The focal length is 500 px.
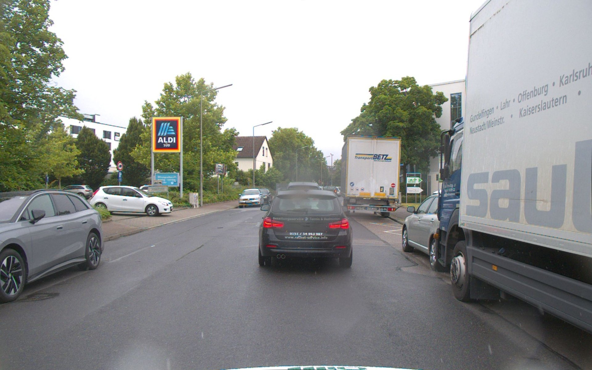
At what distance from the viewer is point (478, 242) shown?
6.45 m

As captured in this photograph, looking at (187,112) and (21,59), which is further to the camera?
(187,112)

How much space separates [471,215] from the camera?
6.36 m

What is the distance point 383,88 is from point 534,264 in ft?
176

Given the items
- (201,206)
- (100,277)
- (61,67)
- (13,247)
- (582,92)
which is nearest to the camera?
(582,92)

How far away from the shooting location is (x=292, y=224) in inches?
334

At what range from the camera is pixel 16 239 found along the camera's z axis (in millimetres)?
6997

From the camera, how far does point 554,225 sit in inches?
169

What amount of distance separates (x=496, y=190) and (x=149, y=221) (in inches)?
765

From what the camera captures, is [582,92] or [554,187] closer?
[582,92]

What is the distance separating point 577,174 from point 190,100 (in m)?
43.8

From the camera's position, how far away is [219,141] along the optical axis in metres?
48.5

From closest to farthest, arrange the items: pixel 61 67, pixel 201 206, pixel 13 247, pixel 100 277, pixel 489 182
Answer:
pixel 489 182 → pixel 13 247 → pixel 100 277 → pixel 61 67 → pixel 201 206

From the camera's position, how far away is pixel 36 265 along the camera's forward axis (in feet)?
25.0

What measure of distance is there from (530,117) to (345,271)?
4.84 meters

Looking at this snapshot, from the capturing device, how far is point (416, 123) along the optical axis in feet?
171

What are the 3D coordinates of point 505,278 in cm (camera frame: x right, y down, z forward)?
(226, 101, 549)

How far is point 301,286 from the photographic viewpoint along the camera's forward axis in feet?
25.2

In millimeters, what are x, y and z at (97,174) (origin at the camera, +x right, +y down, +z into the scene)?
(-30748, -1087, 75183)

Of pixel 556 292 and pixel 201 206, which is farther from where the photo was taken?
pixel 201 206

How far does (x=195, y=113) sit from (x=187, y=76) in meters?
3.75

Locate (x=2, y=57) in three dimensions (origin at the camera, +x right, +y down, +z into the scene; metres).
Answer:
(-7.74, -3.08, 12.89)

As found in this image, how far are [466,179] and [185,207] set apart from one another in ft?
97.3
